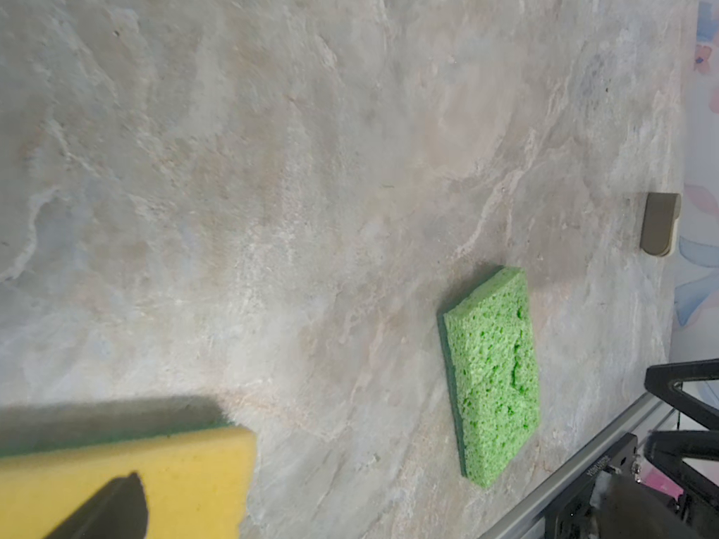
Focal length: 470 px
Question: In a left-to-right mirrored copy of this picture, which half holds the green sponge @ (491, 355): right or left?
Answer: left

Question: In a left-right flipped copy of this image, is the gripper to the left or right of the green sponge @ (491, 355)?
Answer: right

